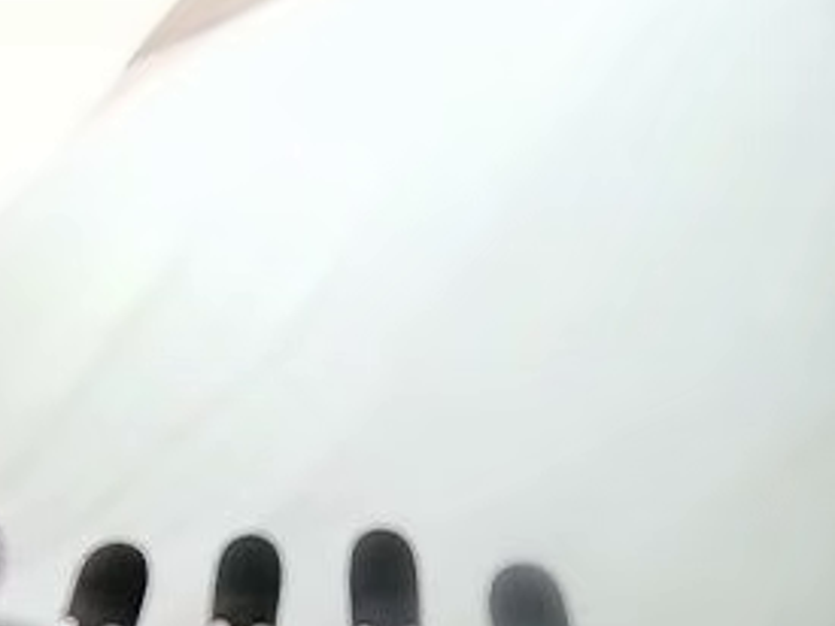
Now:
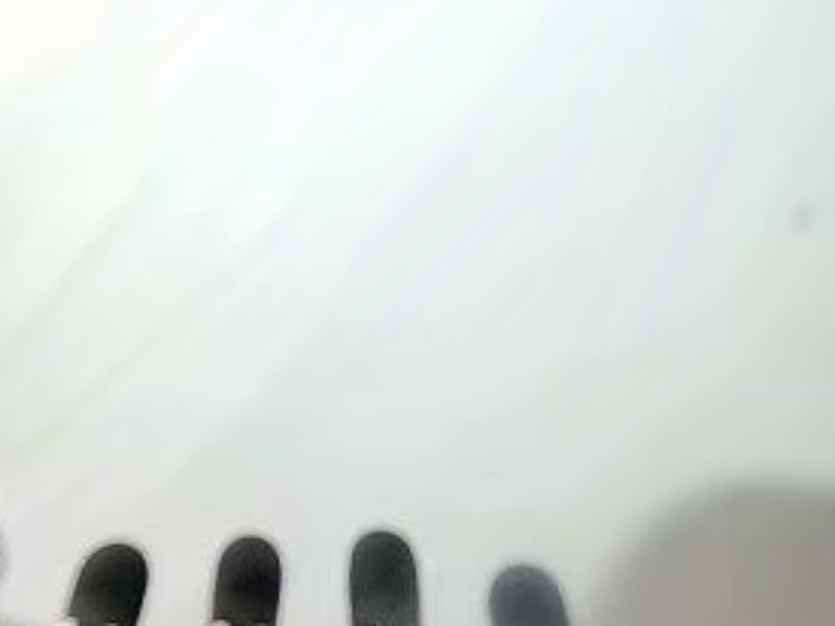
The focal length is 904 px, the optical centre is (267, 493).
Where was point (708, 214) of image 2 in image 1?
[765, 280]
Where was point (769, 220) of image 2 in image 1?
[828, 283]
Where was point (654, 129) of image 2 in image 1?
[699, 202]
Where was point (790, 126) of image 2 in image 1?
out of view
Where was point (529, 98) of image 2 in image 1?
[567, 179]
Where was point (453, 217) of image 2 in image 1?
[502, 291]
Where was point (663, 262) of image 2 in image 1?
[724, 327]
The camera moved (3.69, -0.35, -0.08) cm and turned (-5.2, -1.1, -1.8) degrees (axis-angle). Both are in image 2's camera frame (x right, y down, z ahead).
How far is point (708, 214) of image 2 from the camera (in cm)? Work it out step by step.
Match in image 1: (765, 280)
Lens distortion: small
Corrected for the turn = (765, 280) rotated by (5.2, 1.1, 1.8) degrees = (809, 205)
Shift in x = 809 - 708 = 101 px
Pixels from centre = 809 - 267 = 542 px
Depth = (focal length * move right - pixels from centre * move ahead) / shift = (904 * 3.69 - 542 * (-0.08)) / 101 = (3335.76 - (-43.36)) / 101 = 3379.12 / 101 = 33.5 cm
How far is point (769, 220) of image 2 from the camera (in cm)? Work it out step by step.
Match in image 1: (828, 283)
Lens distortion: small
Corrected for the turn = (828, 283) rotated by (5.2, 1.1, 1.8) degrees = (875, 210)
Shift in x = 875 - 769 = 106 px
Pixels from centre = 875 - 267 = 608 px
Depth = (focal length * move right - pixels from centre * move ahead) / shift = (904 * 3.69 - 608 * (-0.08)) / 106 = (3335.76 - (-48.64)) / 106 = 3384.4 / 106 = 31.9 cm
